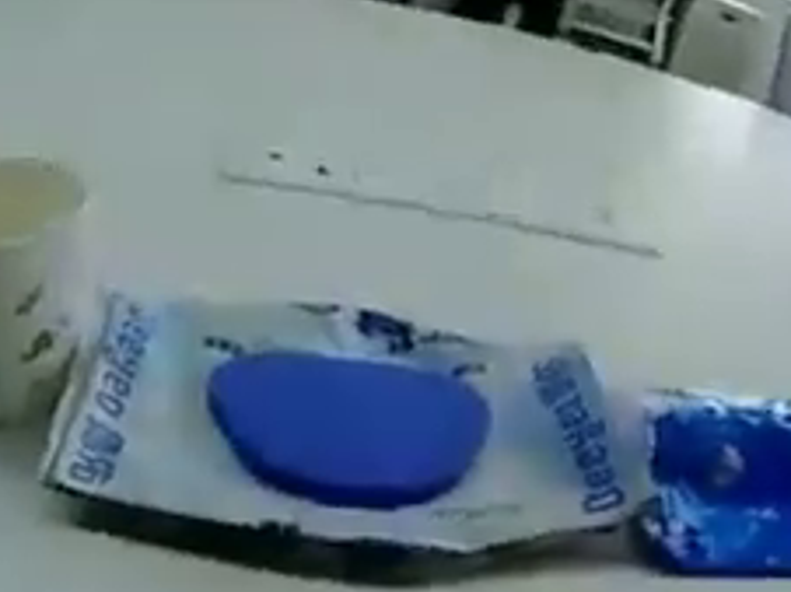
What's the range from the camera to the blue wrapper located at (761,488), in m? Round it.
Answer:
That's 0.30 meters.
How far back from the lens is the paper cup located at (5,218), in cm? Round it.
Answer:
Its depth is about 23 centimeters.
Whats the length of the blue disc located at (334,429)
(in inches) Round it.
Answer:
Estimated 4 inches.
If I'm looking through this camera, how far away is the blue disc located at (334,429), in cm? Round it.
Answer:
Depth: 27 centimeters.
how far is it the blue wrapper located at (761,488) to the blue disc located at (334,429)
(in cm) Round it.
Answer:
I'd say 19 centimeters.
